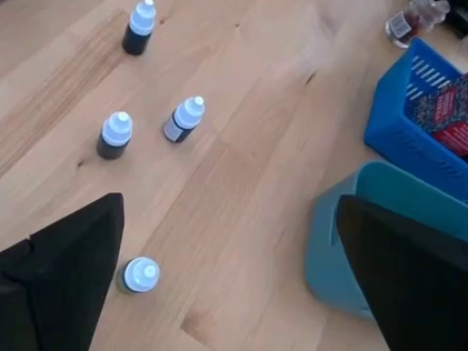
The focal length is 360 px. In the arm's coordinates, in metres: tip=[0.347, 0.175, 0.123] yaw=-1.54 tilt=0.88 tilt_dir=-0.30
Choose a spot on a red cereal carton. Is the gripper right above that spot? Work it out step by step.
Red cereal carton: at (465, 113)
Spot straight below the gripper: (153, 258)
Error right in the image ≈ 0.246 m
Error up in the image ≈ 0.124 m
Image right, in the arm's axes = (cos(yaw), sin(yaw)) = (cos(-1.54), sin(-1.54)) = (0.031, -1.000)
Image up, in the arm's axes = (-sin(yaw), cos(yaw)) = (1.000, 0.031)
Move = error right · image right + error up · image up = 0.246 · (0.031, -1.000) + 0.124 · (1.000, 0.031) = (0.132, -0.242) m
Target = tip + move = (0.347, 0.175) + (0.132, -0.242) = (0.479, -0.067) m
Length of the move = √(0.132² + (-0.242)²) = 0.276 m
Lined up (within 0.02 m)? 0.276 ≥ 0.02, so no
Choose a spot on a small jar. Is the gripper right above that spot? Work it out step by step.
Small jar: at (422, 12)
Spot straight below the gripper: (153, 258)
Error right in the image ≈ 0.292 m
Error up in the image ≈ 0.284 m
Image right, in the arm's axes = (cos(yaw), sin(yaw)) = (cos(-1.54), sin(-1.54)) = (0.031, -1.000)
Image up, in the arm's axes = (-sin(yaw), cos(yaw)) = (1.000, 0.031)
Move = error right · image right + error up · image up = 0.292 · (0.031, -1.000) + 0.284 · (1.000, 0.031) = (0.293, -0.283) m
Target = tip + move = (0.347, 0.175) + (0.293, -0.283) = (0.640, -0.108) m
Length of the move = √(0.293² + (-0.283)²) = 0.407 m
Lined up (within 0.02 m)? 0.407 ≥ 0.02, so no
